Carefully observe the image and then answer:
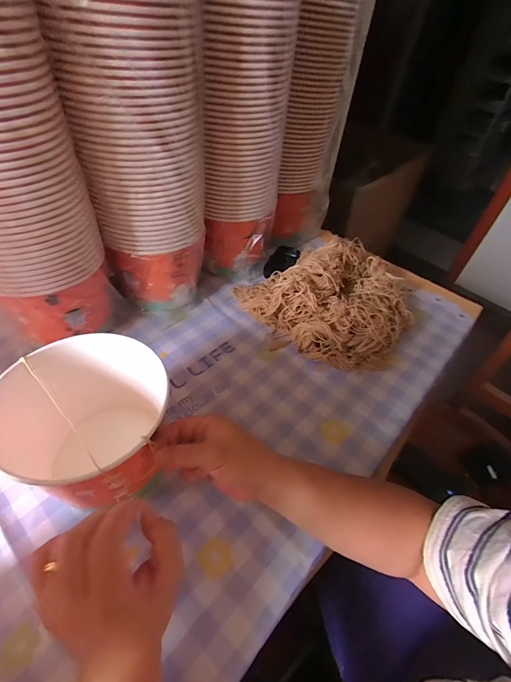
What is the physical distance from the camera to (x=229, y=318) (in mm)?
595

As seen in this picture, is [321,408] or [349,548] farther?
[321,408]

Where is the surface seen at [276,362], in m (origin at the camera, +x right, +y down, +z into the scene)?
(0.033, 0.035, 0.530)

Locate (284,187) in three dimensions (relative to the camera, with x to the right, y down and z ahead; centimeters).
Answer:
(6.0, -32.3, 69.5)

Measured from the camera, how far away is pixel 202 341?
1.799ft

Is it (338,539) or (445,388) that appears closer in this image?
(338,539)

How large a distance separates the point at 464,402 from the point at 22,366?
3.222ft

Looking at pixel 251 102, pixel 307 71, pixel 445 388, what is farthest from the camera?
pixel 445 388

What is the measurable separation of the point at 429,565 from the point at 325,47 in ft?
2.358

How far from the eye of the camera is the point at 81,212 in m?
0.395

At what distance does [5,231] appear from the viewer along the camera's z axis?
33.6cm

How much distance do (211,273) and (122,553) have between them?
0.534 meters

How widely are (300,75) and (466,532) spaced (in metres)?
0.690

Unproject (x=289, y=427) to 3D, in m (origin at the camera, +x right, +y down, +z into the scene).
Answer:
(0.047, 0.120, 0.461)

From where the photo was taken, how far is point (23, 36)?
277 mm

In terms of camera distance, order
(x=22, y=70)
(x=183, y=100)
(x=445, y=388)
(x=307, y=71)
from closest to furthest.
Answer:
1. (x=22, y=70)
2. (x=183, y=100)
3. (x=307, y=71)
4. (x=445, y=388)

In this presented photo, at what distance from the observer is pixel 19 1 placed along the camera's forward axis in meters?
0.265

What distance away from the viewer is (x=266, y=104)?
0.450 m

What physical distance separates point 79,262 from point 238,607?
42.2cm

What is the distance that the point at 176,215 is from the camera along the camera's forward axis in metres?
0.451

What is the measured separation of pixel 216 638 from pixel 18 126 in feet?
1.654

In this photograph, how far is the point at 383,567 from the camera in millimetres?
345

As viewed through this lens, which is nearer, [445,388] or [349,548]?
[349,548]
